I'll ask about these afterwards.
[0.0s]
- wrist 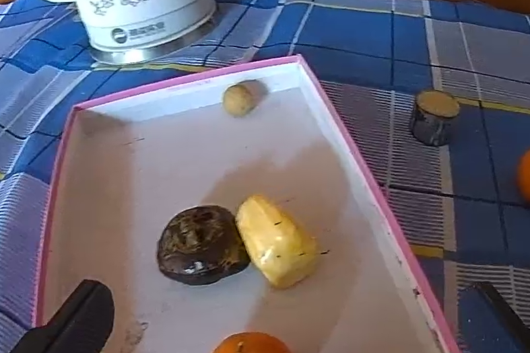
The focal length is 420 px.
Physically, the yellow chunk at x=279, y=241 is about 0.050m in length.
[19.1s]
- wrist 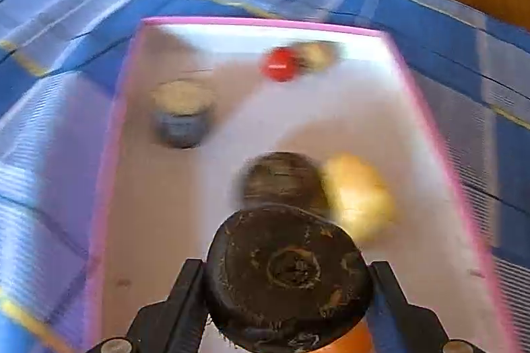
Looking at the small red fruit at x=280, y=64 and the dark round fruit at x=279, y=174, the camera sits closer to the dark round fruit.
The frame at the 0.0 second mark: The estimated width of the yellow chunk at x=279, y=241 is 0.030m.
